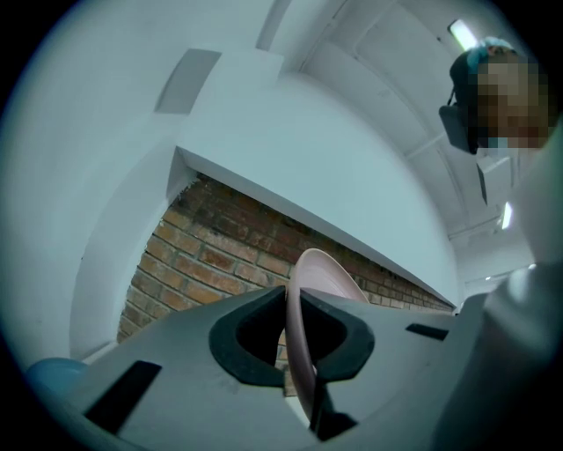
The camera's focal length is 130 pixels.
> Between the spot at pixel column 170, row 235 and the spot at pixel column 375, row 316, what's the distance, in millimeters? Roughly is fine.
approx 507 millimetres
> what depth is the spot at pixel column 342, row 237 at
Give it in millimeters. Roughly is fine.
Around 457 millimetres.
> Of the spot at pixel column 375, row 316 and the spot at pixel column 343, row 300, which is a longer way from the camera?
I think the spot at pixel column 343, row 300.
> How much further away from here is the spot at pixel column 252, row 172 than the spot at pixel column 235, row 326, in millimeters? Roughly is fine.
Approximately 285 millimetres.
> The spot at pixel column 170, row 235 is less than 200 millimetres from camera, true? (yes/no)
no
> Are the camera and the spot at pixel column 373, row 244 more than 300 millimetres apart? (yes/no)
yes
> If you measured straight from the spot at pixel column 343, row 300 to the spot at pixel column 235, row 326 with a ruler, what would you get, in millimeters? Roughly is fine.
70 millimetres or so.
> I'd like to know the distance between the spot at pixel column 252, row 172 and the spot at pixel column 373, row 244. Give it in millimeters. Roughly is fine.
489 millimetres or so.
